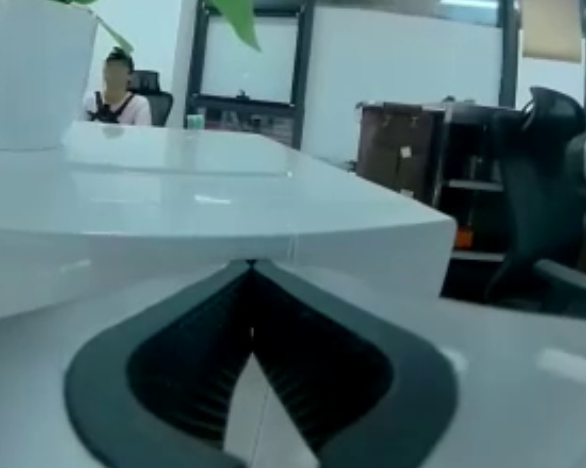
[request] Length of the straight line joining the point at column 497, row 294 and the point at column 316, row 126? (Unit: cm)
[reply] Straight line: 186.1 centimeters.
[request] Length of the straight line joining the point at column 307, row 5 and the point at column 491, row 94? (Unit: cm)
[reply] Straight line: 167.4 centimeters.
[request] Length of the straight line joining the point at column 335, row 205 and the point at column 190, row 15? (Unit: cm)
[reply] Straight line: 269.5 centimeters.
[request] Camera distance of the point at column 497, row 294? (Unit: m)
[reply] Around 1.038 meters.
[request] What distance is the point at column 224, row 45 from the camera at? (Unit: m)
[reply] Approximately 2.282 meters.
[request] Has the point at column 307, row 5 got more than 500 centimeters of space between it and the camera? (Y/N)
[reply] N
